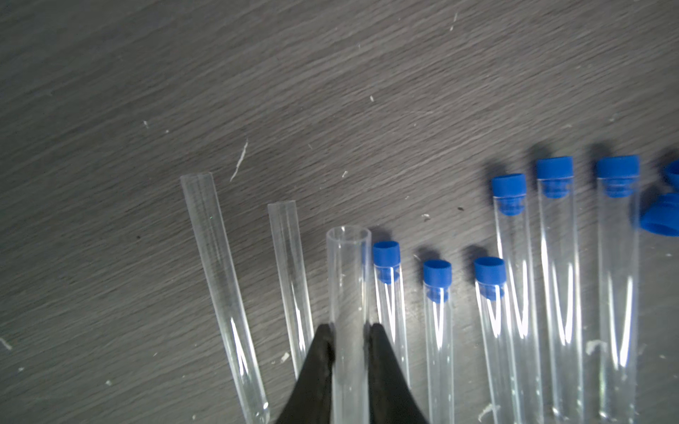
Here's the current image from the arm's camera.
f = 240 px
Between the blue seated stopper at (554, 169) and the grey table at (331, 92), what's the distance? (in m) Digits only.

0.128

